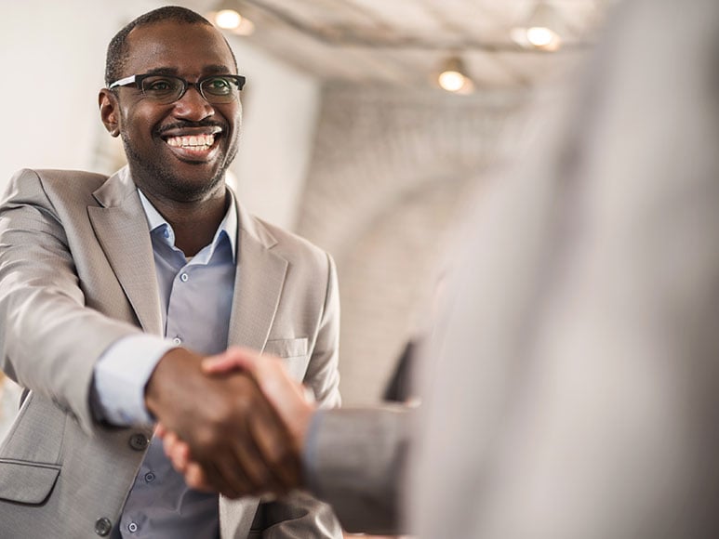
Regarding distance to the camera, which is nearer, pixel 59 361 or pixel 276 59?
pixel 59 361

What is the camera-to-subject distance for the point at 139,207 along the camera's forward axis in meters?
1.89

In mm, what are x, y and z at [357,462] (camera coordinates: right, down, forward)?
(-2, 206, 1025)

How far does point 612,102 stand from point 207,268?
1324mm

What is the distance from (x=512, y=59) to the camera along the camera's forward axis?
6.26 metres

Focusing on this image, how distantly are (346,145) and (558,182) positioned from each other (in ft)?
23.2

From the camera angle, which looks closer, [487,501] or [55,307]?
[487,501]

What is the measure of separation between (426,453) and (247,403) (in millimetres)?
475

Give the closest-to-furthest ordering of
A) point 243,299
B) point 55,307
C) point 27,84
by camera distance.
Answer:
1. point 55,307
2. point 243,299
3. point 27,84

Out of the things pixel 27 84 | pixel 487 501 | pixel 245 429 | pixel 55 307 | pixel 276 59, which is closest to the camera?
pixel 487 501

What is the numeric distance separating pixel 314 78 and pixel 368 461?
6958 mm

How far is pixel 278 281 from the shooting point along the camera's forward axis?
1.93 metres

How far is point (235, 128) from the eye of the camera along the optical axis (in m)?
2.03

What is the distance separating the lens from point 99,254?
69.9 inches

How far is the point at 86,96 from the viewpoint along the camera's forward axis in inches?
228

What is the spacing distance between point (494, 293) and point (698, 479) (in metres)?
0.20

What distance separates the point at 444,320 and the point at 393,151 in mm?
6770

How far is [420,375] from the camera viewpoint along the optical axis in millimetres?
858

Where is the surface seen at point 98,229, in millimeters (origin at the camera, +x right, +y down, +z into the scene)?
(-493, -76, 1808)

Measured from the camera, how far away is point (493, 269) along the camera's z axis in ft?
2.43

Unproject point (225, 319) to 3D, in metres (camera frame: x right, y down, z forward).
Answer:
(-0.27, 0.10, 1.91)

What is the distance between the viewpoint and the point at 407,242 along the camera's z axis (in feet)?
25.6

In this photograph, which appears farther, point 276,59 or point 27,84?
point 276,59
